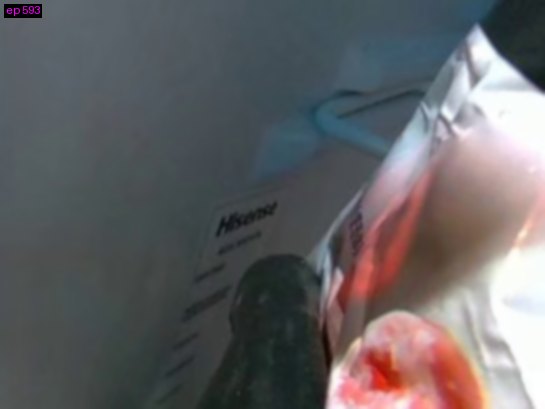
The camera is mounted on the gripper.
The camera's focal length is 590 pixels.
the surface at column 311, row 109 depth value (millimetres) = 127
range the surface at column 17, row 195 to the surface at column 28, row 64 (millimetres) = 18
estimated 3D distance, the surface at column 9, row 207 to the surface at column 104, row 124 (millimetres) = 17
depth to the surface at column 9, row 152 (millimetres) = 75
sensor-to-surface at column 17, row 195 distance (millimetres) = 79
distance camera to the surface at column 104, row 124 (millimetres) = 84
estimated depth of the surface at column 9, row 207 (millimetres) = 79
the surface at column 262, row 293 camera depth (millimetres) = 85
